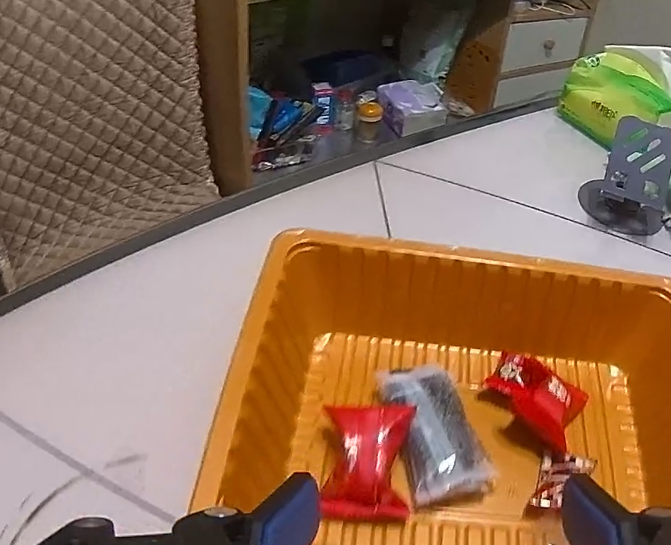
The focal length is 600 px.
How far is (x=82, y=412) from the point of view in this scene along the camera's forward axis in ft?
1.17

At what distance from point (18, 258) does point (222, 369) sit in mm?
781

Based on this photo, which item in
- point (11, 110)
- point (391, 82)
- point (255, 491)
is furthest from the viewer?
point (391, 82)

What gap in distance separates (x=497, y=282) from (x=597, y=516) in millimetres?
275

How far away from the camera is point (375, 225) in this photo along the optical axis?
19.65 inches

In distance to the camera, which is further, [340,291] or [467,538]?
[340,291]

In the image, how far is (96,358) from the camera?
1.281 ft

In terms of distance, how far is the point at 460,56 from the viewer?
1.26 m

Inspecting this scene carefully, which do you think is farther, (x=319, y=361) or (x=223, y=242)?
(x=223, y=242)

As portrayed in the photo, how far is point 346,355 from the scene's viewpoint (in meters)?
0.39

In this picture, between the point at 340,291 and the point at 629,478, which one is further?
the point at 340,291

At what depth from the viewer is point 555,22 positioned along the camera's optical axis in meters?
1.22

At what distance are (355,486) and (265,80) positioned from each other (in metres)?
1.06

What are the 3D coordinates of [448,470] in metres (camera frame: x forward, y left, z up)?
(0.304, -0.059, -0.106)

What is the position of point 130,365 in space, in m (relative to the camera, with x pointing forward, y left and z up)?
(0.386, 0.140, -0.059)

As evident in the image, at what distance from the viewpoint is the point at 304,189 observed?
53.5 centimetres

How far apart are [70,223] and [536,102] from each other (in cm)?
80.3

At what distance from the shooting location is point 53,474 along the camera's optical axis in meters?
0.32

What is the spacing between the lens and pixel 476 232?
0.50 m

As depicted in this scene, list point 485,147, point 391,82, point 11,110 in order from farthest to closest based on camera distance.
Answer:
point 391,82, point 11,110, point 485,147

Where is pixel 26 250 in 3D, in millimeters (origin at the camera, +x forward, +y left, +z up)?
(979, 564, 52)

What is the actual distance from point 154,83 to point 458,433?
0.86 metres

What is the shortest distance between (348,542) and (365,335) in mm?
148
